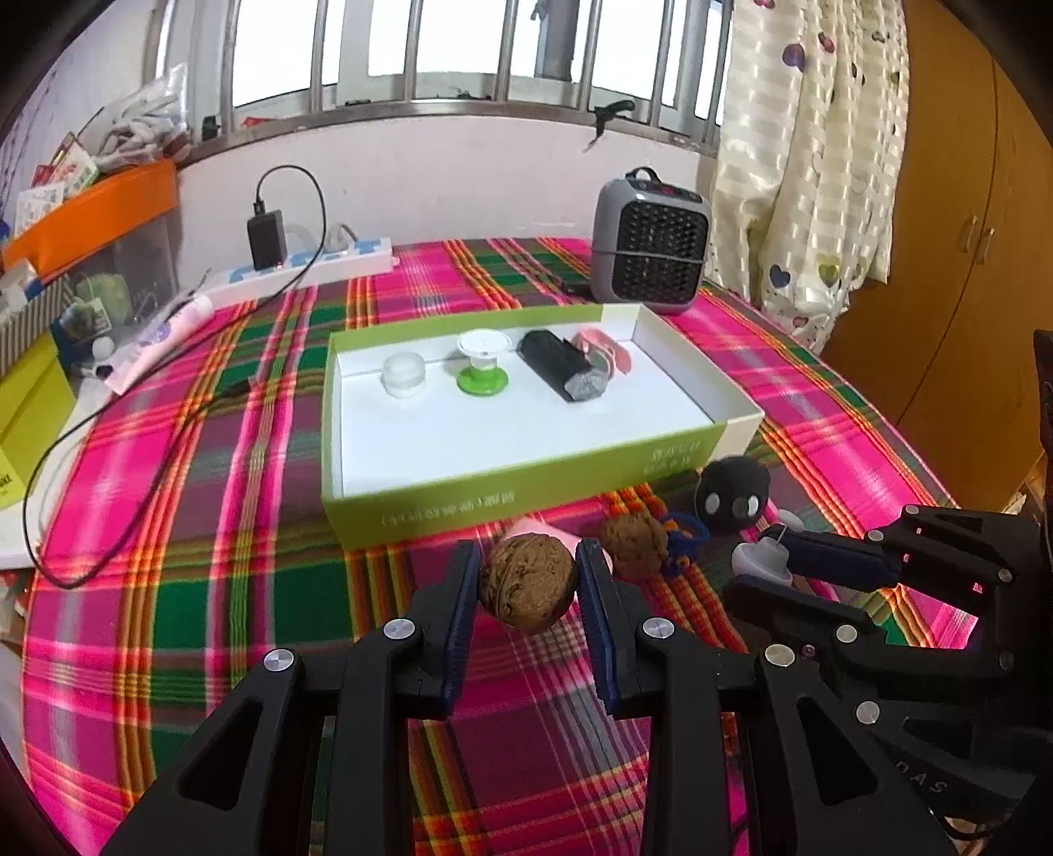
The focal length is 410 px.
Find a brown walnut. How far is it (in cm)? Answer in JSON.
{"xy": [526, 582], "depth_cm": 10.3}
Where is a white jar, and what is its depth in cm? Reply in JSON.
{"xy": [405, 373], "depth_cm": 23.9}
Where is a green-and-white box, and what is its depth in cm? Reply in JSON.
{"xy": [526, 504], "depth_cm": 18.6}
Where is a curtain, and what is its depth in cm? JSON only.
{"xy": [809, 164], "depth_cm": 46.2}
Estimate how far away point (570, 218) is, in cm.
60.1
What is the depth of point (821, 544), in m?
0.114
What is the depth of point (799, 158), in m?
0.468
